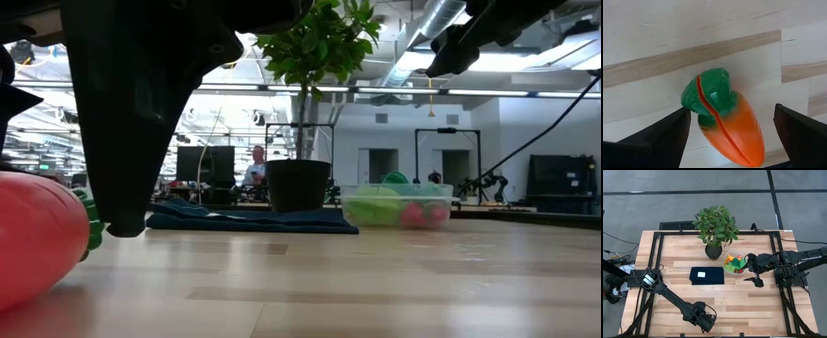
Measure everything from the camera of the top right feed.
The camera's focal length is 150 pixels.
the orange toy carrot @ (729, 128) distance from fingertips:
1.9 centimetres
